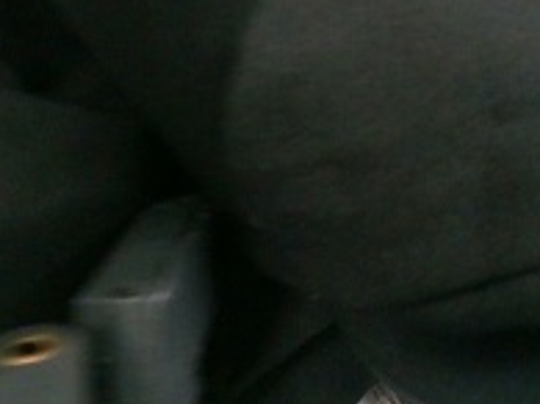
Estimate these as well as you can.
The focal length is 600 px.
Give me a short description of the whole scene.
The view is dim and blurry, and most of it is filled with dark material that looks like cloth, with folds and creases. At the lower left there are grey, blocky parts, one with a brass-coloured ring, which may belong to the gripper.

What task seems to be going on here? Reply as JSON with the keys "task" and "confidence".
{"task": "possibly handling dark fabric", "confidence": "low"}

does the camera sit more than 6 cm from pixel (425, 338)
yes

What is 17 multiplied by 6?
17 multiplied by 6 is 102.

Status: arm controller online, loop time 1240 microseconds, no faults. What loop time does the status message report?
The reported loop time is 1240 microseconds.

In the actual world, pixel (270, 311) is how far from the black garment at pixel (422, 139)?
7.0 cm

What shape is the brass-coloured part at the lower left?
It looks like a round ring, seen as an oval from this angle.

